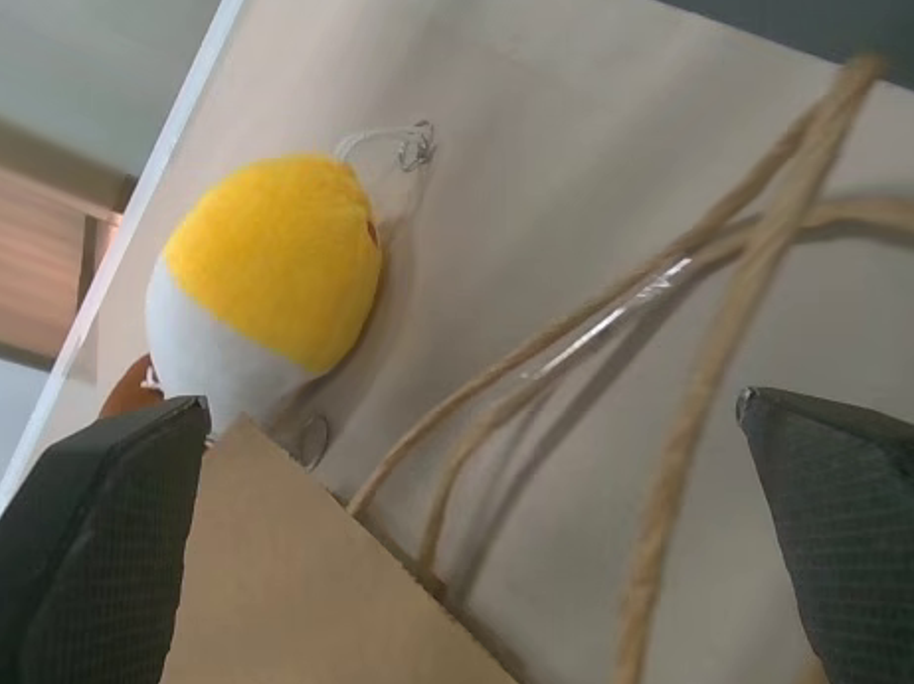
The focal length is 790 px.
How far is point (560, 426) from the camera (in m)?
0.162
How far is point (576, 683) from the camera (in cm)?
13.5
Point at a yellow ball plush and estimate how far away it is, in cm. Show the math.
Location: (264, 279)
Edges: (154, 369), (368, 203)
Size in the image = sqrt((368 - 154)**2 + (369 - 203)**2) = 271 px
Actual size ~ 8.5 cm
Depth = focal length * actual size / size in the image = 790 * 8.5 / 271 = 24.8 cm
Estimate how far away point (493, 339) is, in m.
0.192
